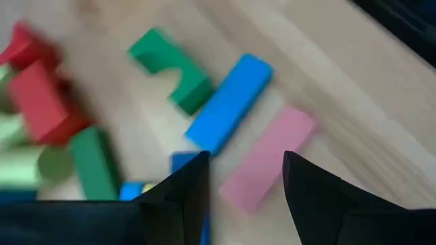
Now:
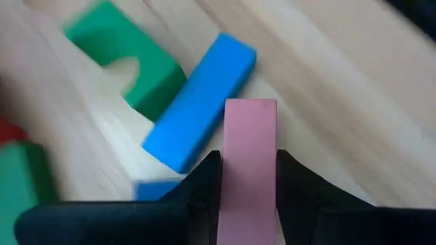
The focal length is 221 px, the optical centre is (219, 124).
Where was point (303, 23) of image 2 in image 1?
[310, 44]
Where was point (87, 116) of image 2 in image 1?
[137, 112]
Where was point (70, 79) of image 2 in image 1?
[124, 83]
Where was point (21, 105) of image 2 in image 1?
[87, 101]
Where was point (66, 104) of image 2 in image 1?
[121, 102]
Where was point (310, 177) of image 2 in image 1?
on the gripper
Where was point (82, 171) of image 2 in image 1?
[133, 153]
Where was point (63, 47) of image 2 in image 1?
[118, 57]
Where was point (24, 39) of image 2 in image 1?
[89, 50]
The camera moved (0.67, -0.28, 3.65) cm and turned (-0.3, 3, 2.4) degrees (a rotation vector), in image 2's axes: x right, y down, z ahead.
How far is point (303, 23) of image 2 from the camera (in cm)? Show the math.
In image 1: (310, 44)
Lens distortion: small
Without the rotation = (310, 44) rotated by (0.3, -3, -2.4) degrees = (294, 41)
Disparity in y = 41 - 23 = 18 px
Pixels from centre = 41 - 124 = -83 px
Depth = (focal length * move down - pixels from centre * move ahead) / disparity = (221 * (-0.28) - (-83) * 3.65) / 18 = (-61.88 - (-302.95)) / 18 = 241.07 / 18 = 13.4 cm
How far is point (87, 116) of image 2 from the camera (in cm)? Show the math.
In image 1: (137, 112)
Lens distortion: small
Without the rotation = (137, 112) rotated by (0.3, -3, -2.4) degrees = (123, 114)
Disparity in x = 123 - 87 = 36 px
Pixels from centre = 123 - 219 = -96 px
Depth = (focal length * move right - pixels from centre * move ahead) / disparity = (221 * 0.67 - (-96) * 3.65) / 36 = (148.07 - (-350.4)) / 36 = 498.47 / 36 = 13.8 cm
